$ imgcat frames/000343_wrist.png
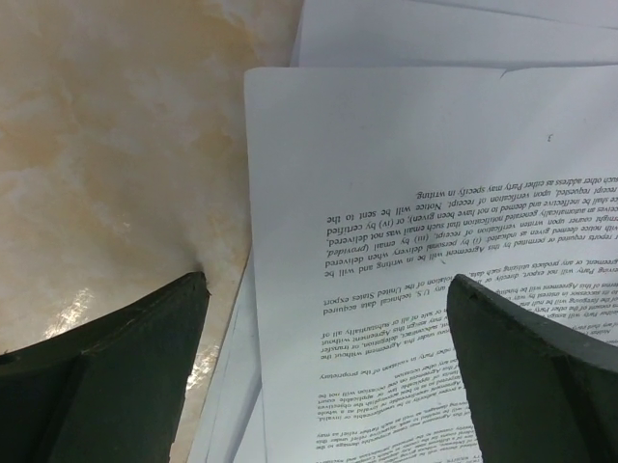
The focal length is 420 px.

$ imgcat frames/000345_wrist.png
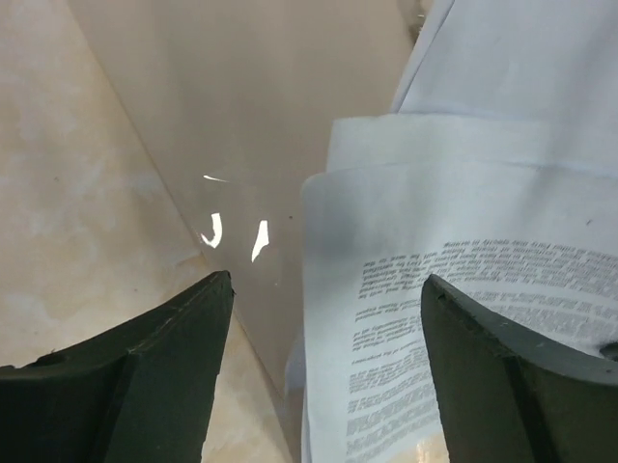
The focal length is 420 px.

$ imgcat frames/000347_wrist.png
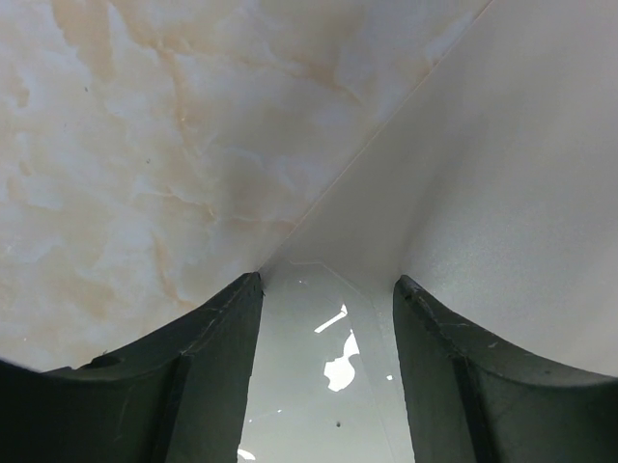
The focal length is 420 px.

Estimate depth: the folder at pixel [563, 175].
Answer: Approximately 5.3 in
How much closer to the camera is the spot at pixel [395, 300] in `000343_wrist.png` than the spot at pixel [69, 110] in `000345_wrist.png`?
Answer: 2.2 in
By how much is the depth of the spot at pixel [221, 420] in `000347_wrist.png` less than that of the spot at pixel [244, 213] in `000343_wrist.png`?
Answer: 1.7 in
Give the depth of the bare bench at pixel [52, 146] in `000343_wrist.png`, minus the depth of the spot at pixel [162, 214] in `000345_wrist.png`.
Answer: -5.2 in
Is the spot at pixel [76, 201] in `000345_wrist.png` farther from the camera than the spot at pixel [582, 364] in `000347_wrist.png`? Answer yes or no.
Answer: Yes
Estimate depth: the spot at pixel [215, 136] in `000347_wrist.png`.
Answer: Approximately 5.4 in
